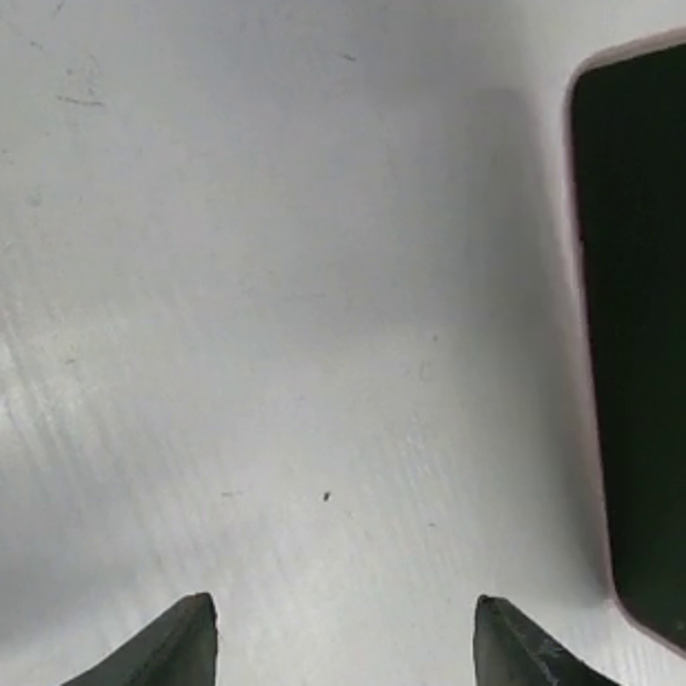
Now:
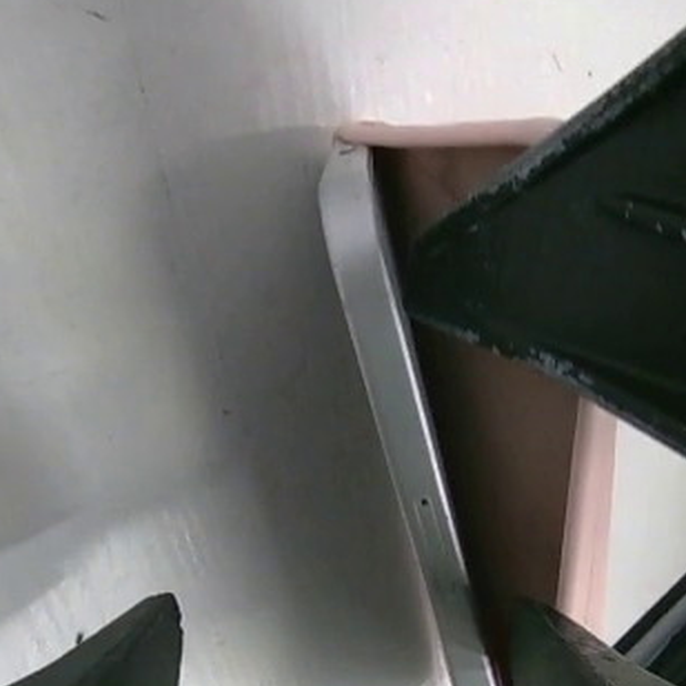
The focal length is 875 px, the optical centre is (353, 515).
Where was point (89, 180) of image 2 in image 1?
[347, 165]
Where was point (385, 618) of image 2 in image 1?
[572, 533]
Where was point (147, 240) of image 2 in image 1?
[384, 207]
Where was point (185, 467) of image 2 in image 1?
[409, 374]
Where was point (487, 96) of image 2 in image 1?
hidden
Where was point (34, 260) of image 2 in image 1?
[311, 215]
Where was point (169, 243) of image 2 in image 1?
[399, 209]
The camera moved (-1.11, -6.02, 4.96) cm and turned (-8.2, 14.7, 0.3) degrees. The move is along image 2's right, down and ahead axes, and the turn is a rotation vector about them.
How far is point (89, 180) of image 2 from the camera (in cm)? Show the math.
Match in image 1: (347, 165)
Lens distortion: small
Corrected for the turn = (347, 165) rotated by (8.2, -14.7, -0.3) degrees = (105, -7)
Disparity in y = -7 − 180 = -187 px
Pixels from centre = -7 − 515 = -522 px
Depth = (focal length × move down − pixels from centre × move ahead) / disparity = (875 × (-6.02) − (-522) × 4.96) / (-187) = (-5267.5 − (-2589.12)) / (-187) = -2678.38 / (-187) = 14.3 cm
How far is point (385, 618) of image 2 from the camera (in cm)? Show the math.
Match in image 1: (572, 533)
Lens distortion: small
Corrected for the turn = (572, 533) rotated by (8.2, -14.7, -0.3) degrees = (343, 407)
Disparity in y = 407 − 618 = -211 px
Pixels from centre = 407 − 515 = -108 px
Depth = (focal length × move down − pixels from centre × move ahead) / disparity = (875 × (-6.02) − (-108) × 4.96) / (-211) = (-5267.5 − (-535.68)) / (-211) = -4731.82 / (-211) = 22.4 cm
